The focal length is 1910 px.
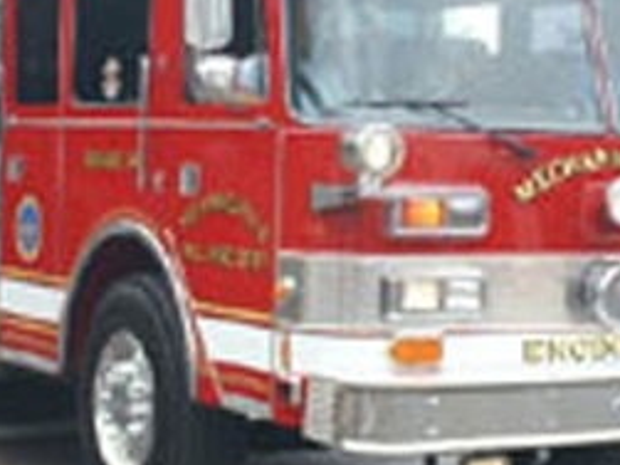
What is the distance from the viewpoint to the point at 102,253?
8201mm

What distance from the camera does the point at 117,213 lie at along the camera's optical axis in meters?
8.03

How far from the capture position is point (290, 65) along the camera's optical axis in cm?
684

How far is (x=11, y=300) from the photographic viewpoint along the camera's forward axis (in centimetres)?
900

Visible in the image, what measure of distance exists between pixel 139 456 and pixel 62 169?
1.48 metres

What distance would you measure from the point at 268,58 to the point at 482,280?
1.11m

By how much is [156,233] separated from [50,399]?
13.3 ft

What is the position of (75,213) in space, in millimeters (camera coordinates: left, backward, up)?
(1025, -8387, 81)

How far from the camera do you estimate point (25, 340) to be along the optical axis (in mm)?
8843

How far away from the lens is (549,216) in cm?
697

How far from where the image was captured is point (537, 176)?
6937 mm

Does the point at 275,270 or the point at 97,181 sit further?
the point at 97,181

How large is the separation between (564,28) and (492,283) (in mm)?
1068

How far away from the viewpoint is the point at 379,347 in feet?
21.8

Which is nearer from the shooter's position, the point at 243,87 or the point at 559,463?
the point at 243,87

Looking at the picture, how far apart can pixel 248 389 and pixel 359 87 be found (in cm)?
119

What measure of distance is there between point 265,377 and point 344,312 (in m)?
0.46

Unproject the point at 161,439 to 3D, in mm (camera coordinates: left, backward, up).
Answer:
(578, -7509, -805)

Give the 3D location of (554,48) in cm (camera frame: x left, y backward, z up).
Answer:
(-92, -718, 69)

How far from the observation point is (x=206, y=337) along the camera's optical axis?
24.1 feet

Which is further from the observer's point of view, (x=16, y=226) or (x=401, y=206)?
(x=16, y=226)
